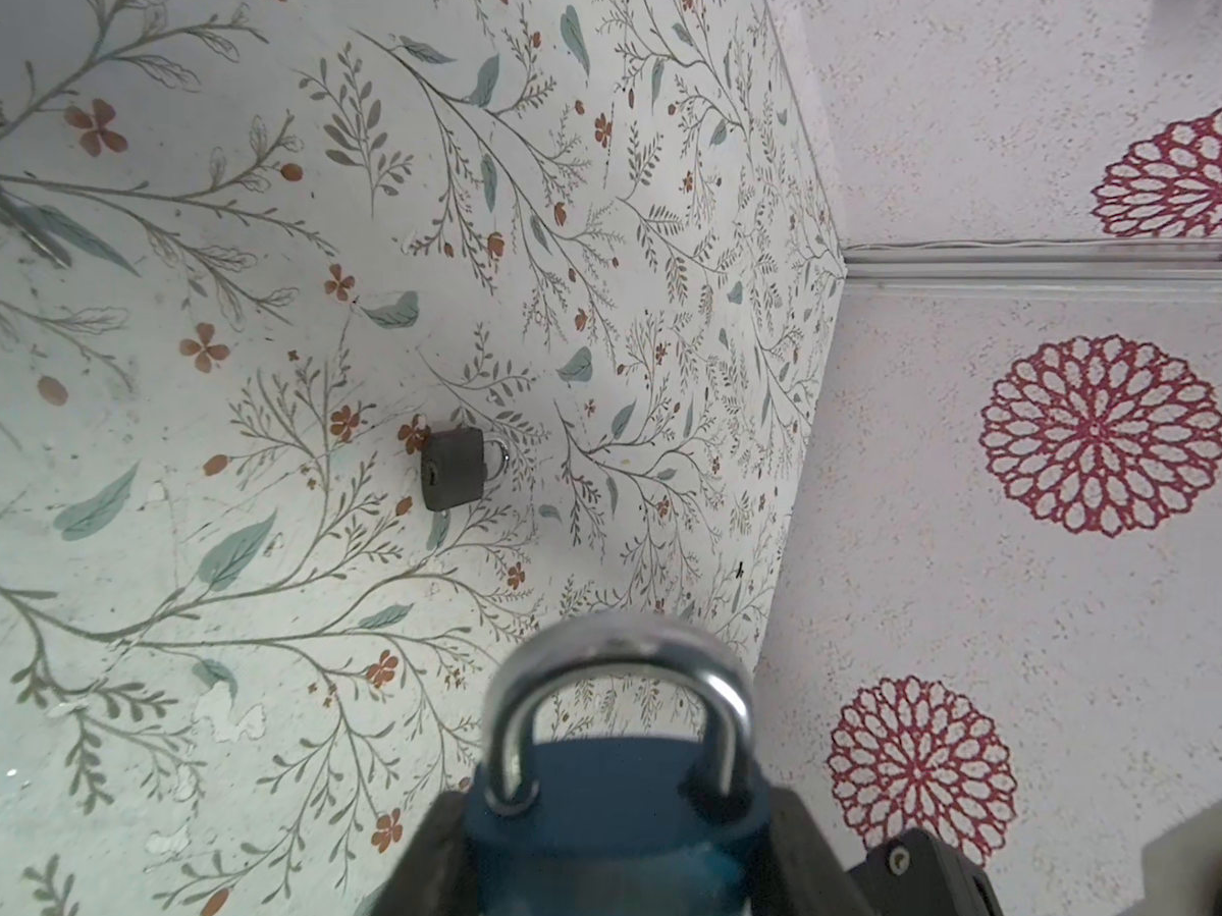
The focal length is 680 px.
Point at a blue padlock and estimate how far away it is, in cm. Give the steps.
Location: (615, 830)
Edge pixels: (477, 774), (767, 825)
Apparent size = sqrt((767 - 477)^2 + (825 - 774)^2) = 294 px
True size ≈ 3.6 cm
Depth = focal length * true size / apparent size = 680 * 3.6 / 294 = 8.3 cm
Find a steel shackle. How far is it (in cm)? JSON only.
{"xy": [635, 648], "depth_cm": 7.5}
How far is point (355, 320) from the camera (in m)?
0.27
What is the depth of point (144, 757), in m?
0.22
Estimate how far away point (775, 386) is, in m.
0.67
